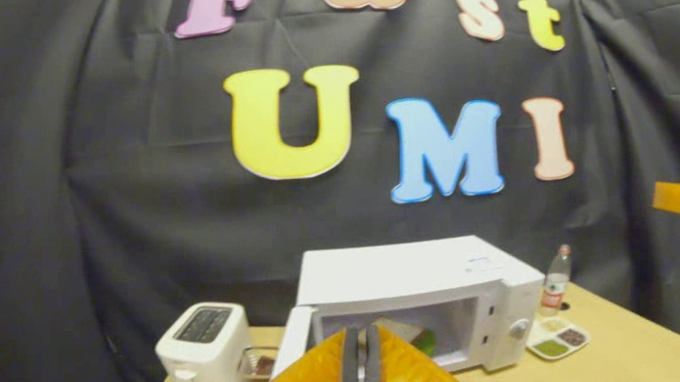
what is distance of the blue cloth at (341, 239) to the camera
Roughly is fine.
Not found

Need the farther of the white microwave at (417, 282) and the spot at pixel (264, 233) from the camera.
The spot at pixel (264, 233)

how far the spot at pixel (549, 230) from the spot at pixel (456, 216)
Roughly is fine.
Approx. 15 in

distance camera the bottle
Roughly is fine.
Approx. 26 in

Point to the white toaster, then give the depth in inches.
(204, 353), 16 in

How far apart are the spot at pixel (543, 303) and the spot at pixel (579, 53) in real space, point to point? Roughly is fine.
Approx. 44 in

